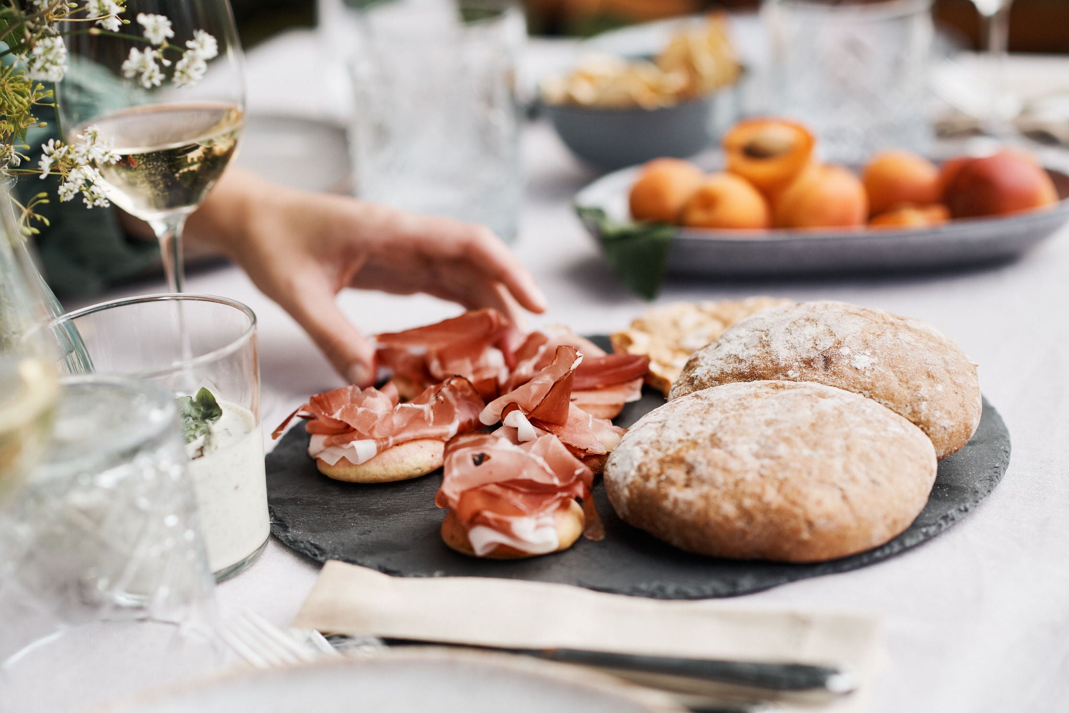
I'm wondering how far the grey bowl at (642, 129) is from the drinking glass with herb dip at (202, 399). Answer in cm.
around 49.2cm
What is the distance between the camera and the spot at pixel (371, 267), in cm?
around 76.1cm
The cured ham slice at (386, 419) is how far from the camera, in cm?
around 60.8cm
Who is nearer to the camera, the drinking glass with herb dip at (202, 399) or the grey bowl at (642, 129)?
the drinking glass with herb dip
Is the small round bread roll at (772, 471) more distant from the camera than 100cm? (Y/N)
N
